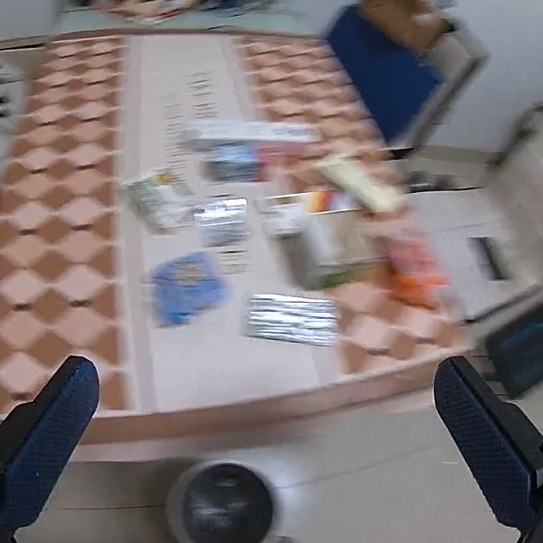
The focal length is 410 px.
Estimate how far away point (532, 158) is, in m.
1.039
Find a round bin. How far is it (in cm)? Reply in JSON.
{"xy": [226, 507], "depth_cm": 85.9}
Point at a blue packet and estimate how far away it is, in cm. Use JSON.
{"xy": [188, 287], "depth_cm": 53.1}
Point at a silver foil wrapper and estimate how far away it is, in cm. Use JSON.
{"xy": [291, 317], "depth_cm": 53.0}
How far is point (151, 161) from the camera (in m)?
0.649
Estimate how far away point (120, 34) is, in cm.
84.5
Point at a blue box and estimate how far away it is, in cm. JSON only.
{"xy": [384, 74], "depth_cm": 117.1}
